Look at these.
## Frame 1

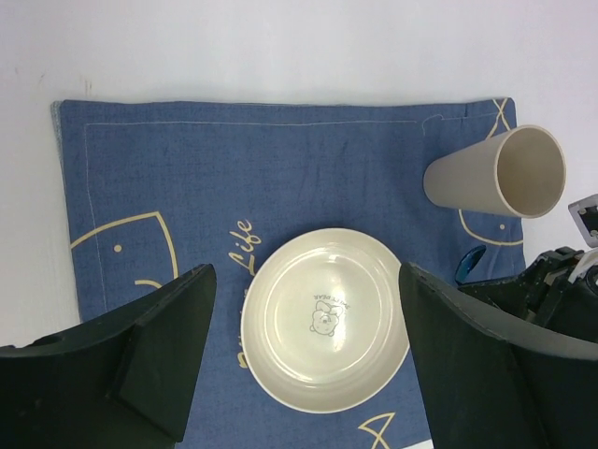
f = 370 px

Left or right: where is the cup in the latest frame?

Right

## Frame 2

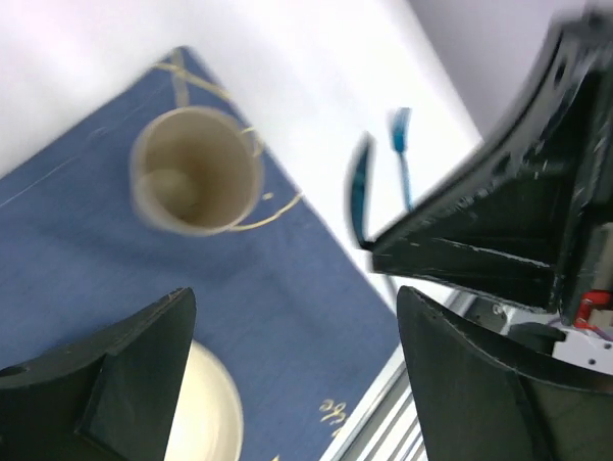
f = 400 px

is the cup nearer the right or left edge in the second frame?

Left

